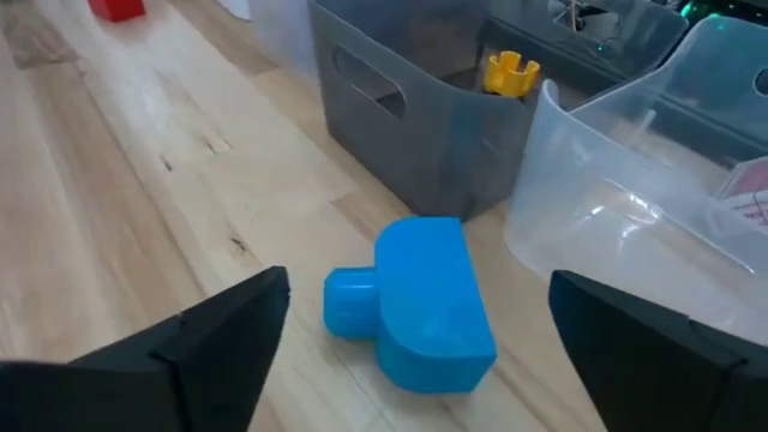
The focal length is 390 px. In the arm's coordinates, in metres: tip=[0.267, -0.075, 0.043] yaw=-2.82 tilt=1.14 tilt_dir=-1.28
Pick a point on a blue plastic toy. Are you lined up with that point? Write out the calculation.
Blue plastic toy: at (406, 301)
Going straight down, the gripper lands at: (409, 335)
Offset right in the picture ≈ 0.000 m
Offset up in the picture ≈ 0.013 m
Picture right, in the arm's axes = (cos(yaw), sin(yaw)) = (cos(-2.82), sin(-2.82)) = (-0.949, -0.316)
Picture up, in the arm's axes = (-sin(yaw), cos(yaw)) = (0.316, -0.949)
Move = offset right × picture right + offset up × picture up = 0.000 × (-0.949, -0.316) + 0.013 × (0.316, -0.949) = (0.004, -0.012) m
New position = tip + move = (0.267, -0.075) + (0.004, -0.012) = (0.271, -0.087) m
Distance to move = √(0.004² + (-0.012)²) = 0.013 m
Lined up (within 0.02 m)? 0.013 < 0.02, so yes
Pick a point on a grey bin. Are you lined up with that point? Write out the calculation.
Grey bin: at (436, 133)
Going straight down, the gripper lands at: (409, 335)
Offset right in the picture ≈ 0.012 m
Offset up in the picture ≈ 0.079 m
Picture right, in the arm's axes = (cos(yaw), sin(yaw)) = (cos(-2.82), sin(-2.82)) = (-0.949, -0.316)
Picture up, in the arm's axes = (-sin(yaw), cos(yaw)) = (0.316, -0.949)
Move = offset right × picture right + offset up × picture up = 0.012 × (-0.949, -0.316) + 0.079 × (0.316, -0.949) = (0.014, -0.079) m
New position = tip + move = (0.267, -0.075) + (0.014, -0.079) = (0.281, -0.154) m
Distance to move = √(0.014² + (-0.079)²) = 0.080 m
Lined up (within 0.02 m)? 0.080 ≥ 0.02, so no
